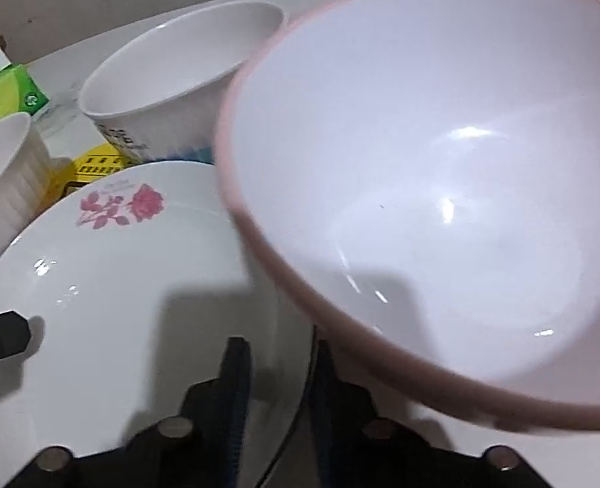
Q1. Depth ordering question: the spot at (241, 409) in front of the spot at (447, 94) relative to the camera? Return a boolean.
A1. True

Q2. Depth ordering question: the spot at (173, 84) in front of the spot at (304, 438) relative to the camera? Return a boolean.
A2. False

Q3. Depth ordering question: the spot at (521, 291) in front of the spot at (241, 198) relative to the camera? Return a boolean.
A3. False

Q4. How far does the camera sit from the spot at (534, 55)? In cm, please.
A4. Roughly 12.1 centimeters.

